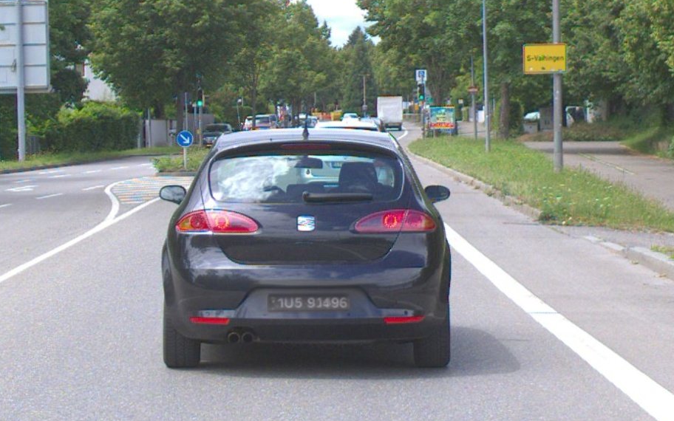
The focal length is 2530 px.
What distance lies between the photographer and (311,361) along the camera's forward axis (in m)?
14.2

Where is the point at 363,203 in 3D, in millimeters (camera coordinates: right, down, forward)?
(157, -41, 14885)

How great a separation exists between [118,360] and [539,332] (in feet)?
12.0

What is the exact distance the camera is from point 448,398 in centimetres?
1403

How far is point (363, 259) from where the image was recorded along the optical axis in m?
14.2

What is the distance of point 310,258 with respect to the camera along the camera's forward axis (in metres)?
14.0

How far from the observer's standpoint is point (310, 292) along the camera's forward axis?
14089mm

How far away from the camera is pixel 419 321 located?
14.1m

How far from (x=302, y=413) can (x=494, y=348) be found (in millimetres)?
4080

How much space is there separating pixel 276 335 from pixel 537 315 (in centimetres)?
681

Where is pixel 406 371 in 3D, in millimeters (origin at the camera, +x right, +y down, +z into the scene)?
(429, 990, 15712)

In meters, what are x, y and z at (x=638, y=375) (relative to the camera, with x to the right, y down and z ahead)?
(1.81, 0.99, 15.34)

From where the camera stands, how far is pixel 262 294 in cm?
1408

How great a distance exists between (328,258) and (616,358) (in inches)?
121

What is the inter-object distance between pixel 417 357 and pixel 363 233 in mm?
793

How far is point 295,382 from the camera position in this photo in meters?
15.0

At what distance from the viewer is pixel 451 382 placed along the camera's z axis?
577 inches
